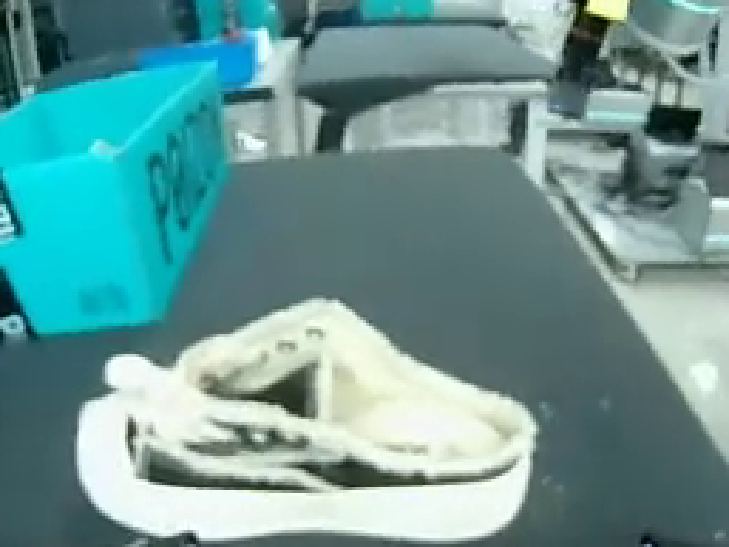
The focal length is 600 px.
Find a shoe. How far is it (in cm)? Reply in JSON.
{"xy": [290, 426], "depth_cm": 26.2}
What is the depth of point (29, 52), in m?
2.631
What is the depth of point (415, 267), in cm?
55.2
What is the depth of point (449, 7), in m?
2.738
